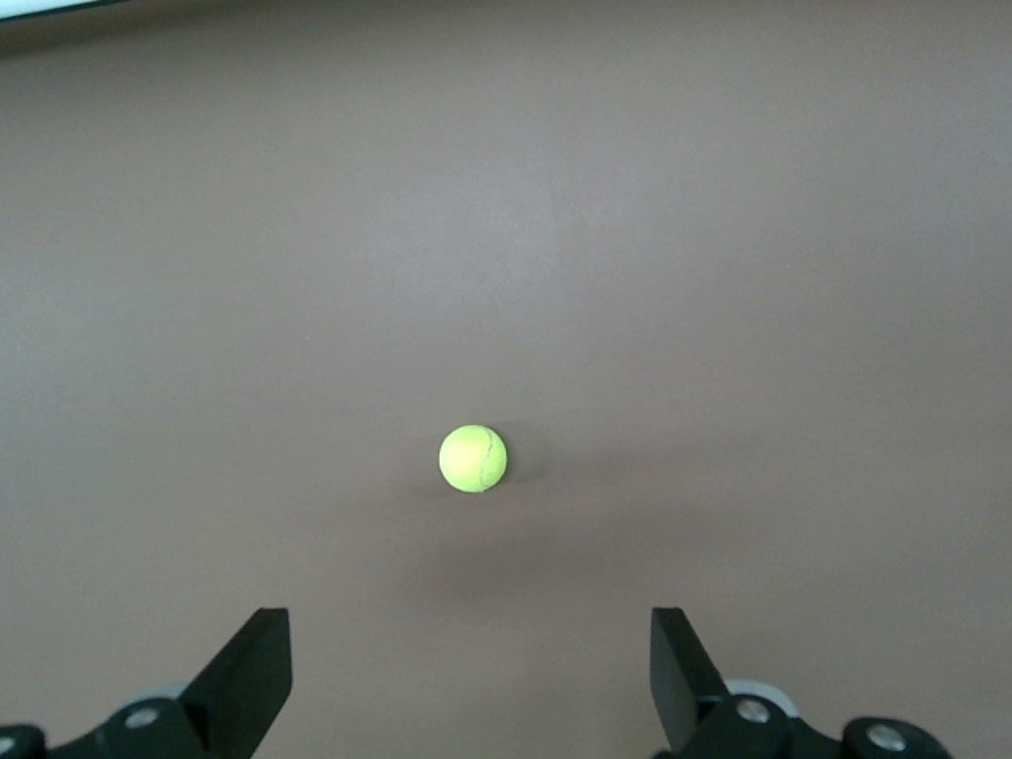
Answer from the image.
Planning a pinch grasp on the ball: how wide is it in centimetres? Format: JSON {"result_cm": 6.7}
